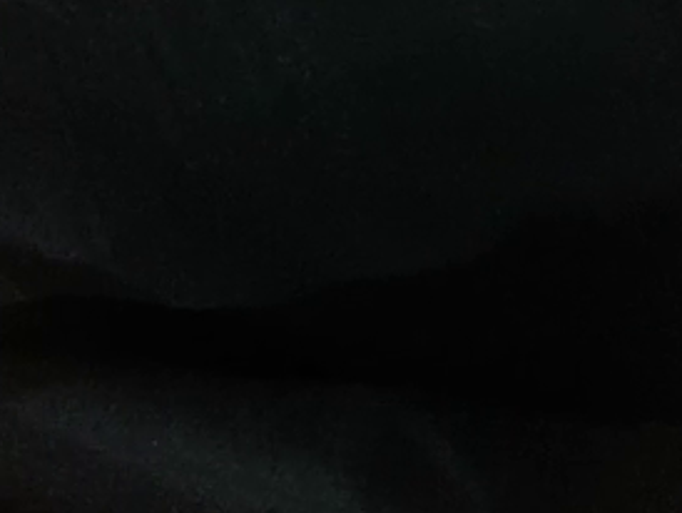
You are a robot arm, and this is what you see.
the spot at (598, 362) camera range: 0.15 m
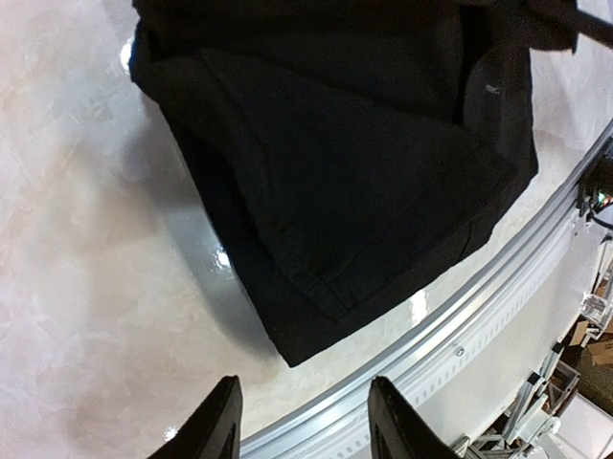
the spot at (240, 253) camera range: 0.13 m
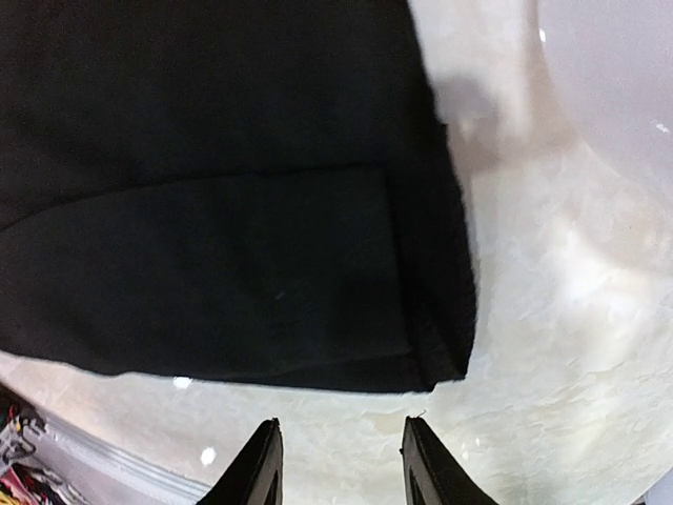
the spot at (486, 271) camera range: 0.17 m
